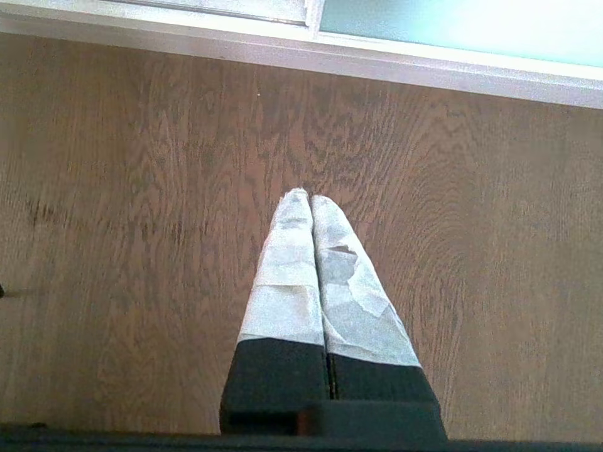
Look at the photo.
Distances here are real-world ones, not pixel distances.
Next, the distance between pixel (46, 182) and pixel (100, 206). No need to be exact.
Answer:
9 cm
What is the depth value of pixel (78, 348)? No need to be exact.
Answer:
56 cm
What's the length of the vector from pixel (181, 47) to pixel (78, 348)? No need to be exact.
Answer:
46 cm
Give the depth of pixel (181, 47) relative to the camera. No need to be exact.
Answer:
57 cm
What's the distance from my viewpoint to pixel (100, 206)? No need to be exact.
Answer:
57 cm
How far is pixel (46, 182) from me, looking through this camera? No need to be exact.
Answer:
56 cm
please estimate depth for pixel (188, 230)
No need to be exact.
Answer:
58 cm
